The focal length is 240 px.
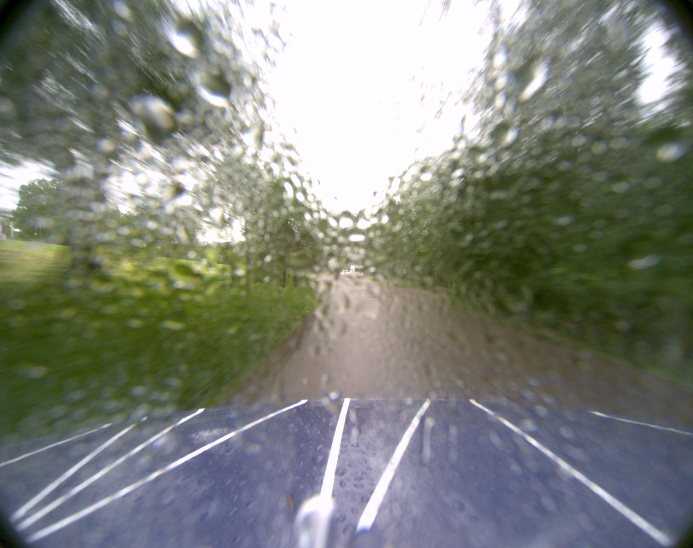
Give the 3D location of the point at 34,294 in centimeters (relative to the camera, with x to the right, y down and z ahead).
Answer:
(-696, 39, 540)

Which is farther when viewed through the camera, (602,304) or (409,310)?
(409,310)

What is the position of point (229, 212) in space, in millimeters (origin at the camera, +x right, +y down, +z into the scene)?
(-2089, -1130, 4283)

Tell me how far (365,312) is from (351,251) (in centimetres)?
6498

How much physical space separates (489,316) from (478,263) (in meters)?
1.69

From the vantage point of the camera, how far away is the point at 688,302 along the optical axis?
3.12 m

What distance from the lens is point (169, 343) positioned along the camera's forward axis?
12.6 feet

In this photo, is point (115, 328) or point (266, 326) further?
point (266, 326)

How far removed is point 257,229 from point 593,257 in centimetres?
1553

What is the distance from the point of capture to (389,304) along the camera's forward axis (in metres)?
12.5

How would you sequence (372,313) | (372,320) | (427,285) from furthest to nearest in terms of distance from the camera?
(427,285)
(372,313)
(372,320)

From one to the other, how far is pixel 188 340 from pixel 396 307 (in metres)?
8.63

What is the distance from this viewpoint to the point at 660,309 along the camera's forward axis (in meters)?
3.42

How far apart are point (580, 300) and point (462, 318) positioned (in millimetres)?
5037

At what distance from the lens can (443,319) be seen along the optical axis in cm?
857

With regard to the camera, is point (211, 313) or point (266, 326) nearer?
point (211, 313)

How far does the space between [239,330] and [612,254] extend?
23.8 ft

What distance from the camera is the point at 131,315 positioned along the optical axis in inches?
197

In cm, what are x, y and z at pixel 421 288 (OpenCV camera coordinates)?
(716, 115, 2369)

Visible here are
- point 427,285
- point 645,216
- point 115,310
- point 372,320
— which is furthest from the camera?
point 427,285

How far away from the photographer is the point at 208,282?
11020 mm

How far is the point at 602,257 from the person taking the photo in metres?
3.76

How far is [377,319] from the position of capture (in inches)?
343
